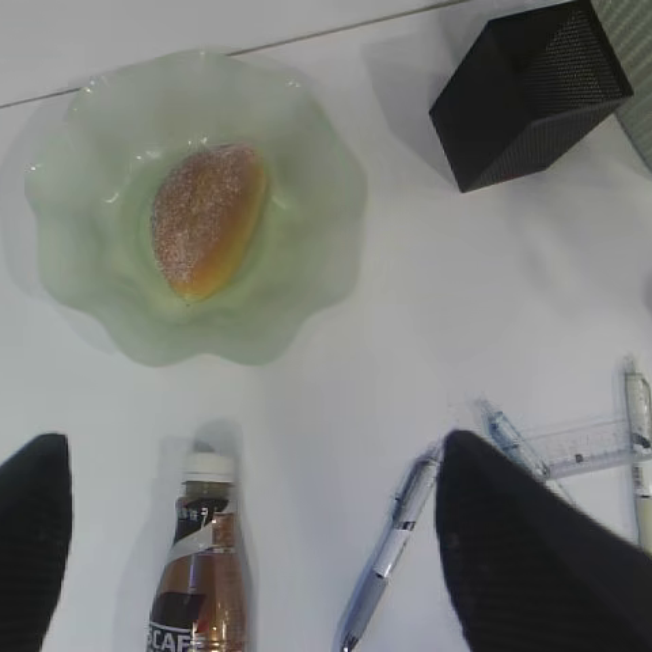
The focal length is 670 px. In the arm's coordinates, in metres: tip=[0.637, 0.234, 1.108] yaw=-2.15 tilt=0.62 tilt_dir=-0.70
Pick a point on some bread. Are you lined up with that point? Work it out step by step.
Bread: pixel (205, 235)
Where the gripper would land if it went straight down: (206, 476)
Gap right in the image ≈ -0.004 m
Gap up in the image ≈ 0.145 m
Image right, in the arm's axes = (cos(yaw), sin(yaw)) = (cos(-2.15), sin(-2.15)) = (-0.547, -0.837)
Image up, in the arm's axes = (-sin(yaw), cos(yaw)) = (0.837, -0.547)
Move = gap right * image right + gap up * image up = -0.004 * (-0.547, -0.837) + 0.145 * (0.837, -0.547) = (0.124, -0.076) m
Goal = tip + move = (0.637, 0.234) + (0.124, -0.076) = (0.761, 0.158) m
Distance to move = sqrt(0.124^2 + (-0.076)^2) = 0.145 m
Lined up (within 0.02 m)? 0.145 >= 0.02, so no
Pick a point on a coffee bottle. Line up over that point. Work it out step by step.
Coffee bottle: pixel (200, 579)
Where the gripper would land if it went straight down: (206, 476)
Gap right in the image ≈ -0.002 m
Gap up in the image ≈ -0.056 m
Image right, in the arm's axes = (cos(yaw), sin(yaw)) = (cos(-2.15), sin(-2.15)) = (-0.547, -0.837)
Image up, in the arm's axes = (-sin(yaw), cos(yaw)) = (0.837, -0.547)
Move = gap right * image right + gap up * image up = -0.002 * (-0.547, -0.837) + (-0.056) * (0.837, -0.547) = (-0.046, 0.032) m
Goal = tip + move = (0.637, 0.234) + (-0.046, 0.032) = (0.591, 0.266) m
Distance to move = sqrt((-0.046)^2 + 0.032^2) = 0.056 m
Lined up before moving (within 0.02 m)? 0.056 >= 0.02, so no
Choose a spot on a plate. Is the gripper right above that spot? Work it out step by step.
Plate: pixel (80, 204)
Where the gripper would land if it went straight down: (206, 476)
Gap right in the image ≈ -0.089 m
Gap up in the image ≈ 0.177 m
Image right, in the arm's axes = (cos(yaw), sin(yaw)) = (cos(-2.15), sin(-2.15)) = (-0.547, -0.837)
Image up, in the arm's axes = (-sin(yaw), cos(yaw)) = (0.837, -0.547)
Move = gap right * image right + gap up * image up = -0.089 * (-0.547, -0.837) + 0.177 * (0.837, -0.547) = (0.197, -0.022) m
Goal = tip + move = (0.637, 0.234) + (0.197, -0.022) = (0.834, 0.212) m
Distance to move = sqrt(0.197^2 + (-0.022)^2) = 0.198 m
Lined up (within 0.02 m)? 0.198 >= 0.02, so no
